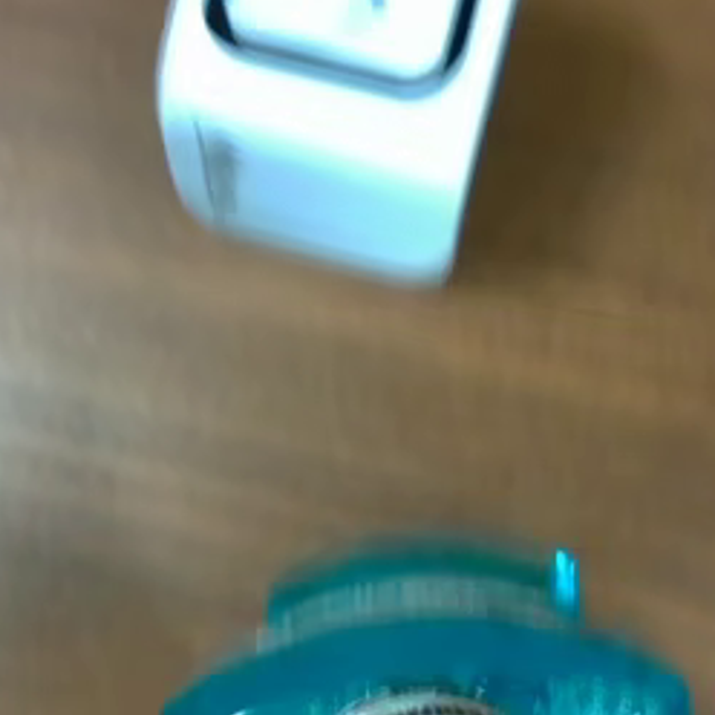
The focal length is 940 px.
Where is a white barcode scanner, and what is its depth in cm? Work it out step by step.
Location: (335, 33)
Endpoints: (165, 37), (487, 116)
Size in pixels = √((487 − 165)² + (116 − 37)²) = 332 px
Physical size ≈ 8.9 cm
Distance from the camera = focal length × physical size ÷ size in pixels = 940 × 8.9 ÷ 332 = 25.2 cm
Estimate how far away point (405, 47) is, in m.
0.246
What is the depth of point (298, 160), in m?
0.255
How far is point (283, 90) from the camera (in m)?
0.248
